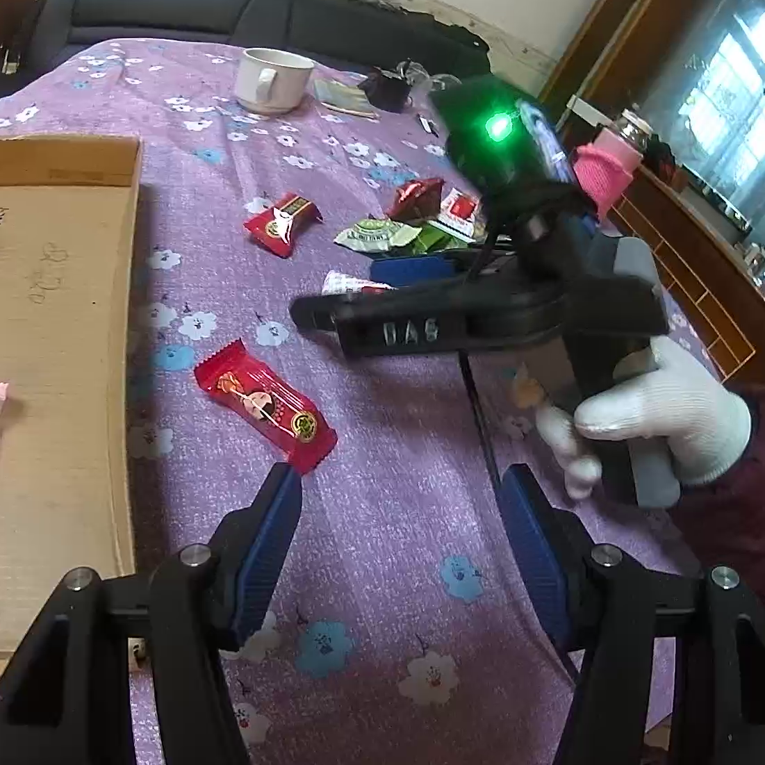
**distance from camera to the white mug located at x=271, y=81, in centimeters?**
Its depth is about 35.3 cm.

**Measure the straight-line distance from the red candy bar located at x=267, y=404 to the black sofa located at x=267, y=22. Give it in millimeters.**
About 1483 mm.

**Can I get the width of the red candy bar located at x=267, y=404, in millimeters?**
The red candy bar located at x=267, y=404: about 24 mm.

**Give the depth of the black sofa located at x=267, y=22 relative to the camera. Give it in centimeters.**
The black sofa located at x=267, y=22 sits about 104.6 cm away.

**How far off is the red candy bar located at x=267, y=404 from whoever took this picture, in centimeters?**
It's about 17.5 cm away.

